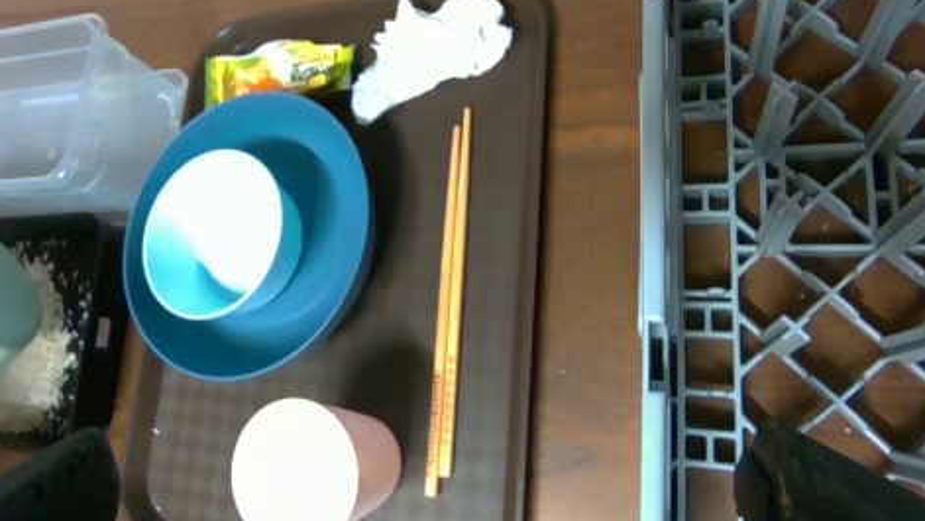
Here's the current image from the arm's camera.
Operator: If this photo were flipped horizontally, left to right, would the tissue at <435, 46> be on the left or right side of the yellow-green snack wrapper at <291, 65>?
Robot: left
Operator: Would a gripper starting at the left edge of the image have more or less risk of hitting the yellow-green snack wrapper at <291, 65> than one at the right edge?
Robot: more
